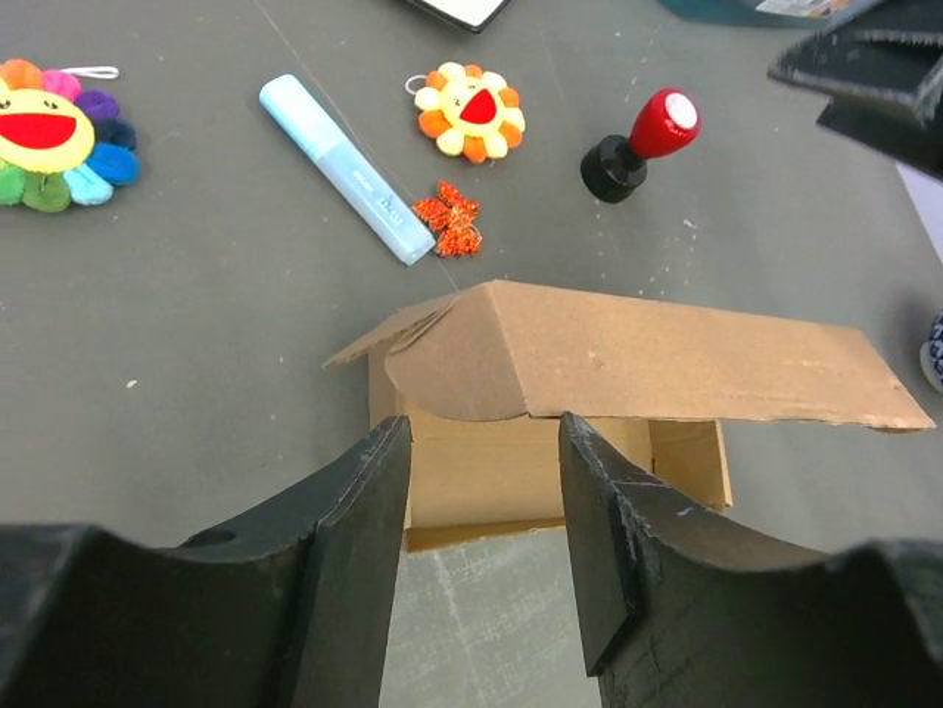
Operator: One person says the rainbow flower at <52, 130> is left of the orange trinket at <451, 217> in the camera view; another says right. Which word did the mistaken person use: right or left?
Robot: Right
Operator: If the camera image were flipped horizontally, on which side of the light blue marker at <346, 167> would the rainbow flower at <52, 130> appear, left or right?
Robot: Right
